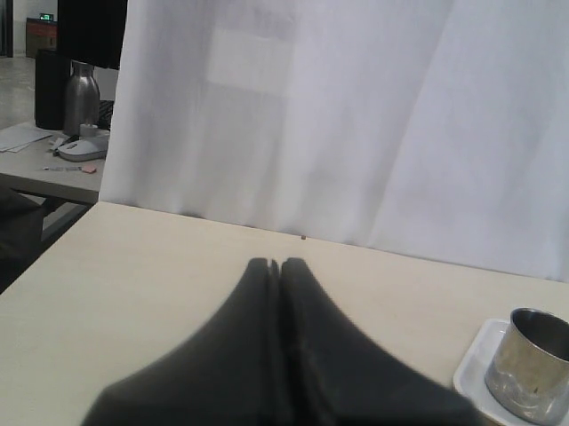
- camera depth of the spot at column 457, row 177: 26.5 inches
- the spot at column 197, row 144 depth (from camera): 25.2 inches
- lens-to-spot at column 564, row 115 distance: 25.5 inches
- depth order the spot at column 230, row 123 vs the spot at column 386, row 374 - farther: The spot at column 230, row 123
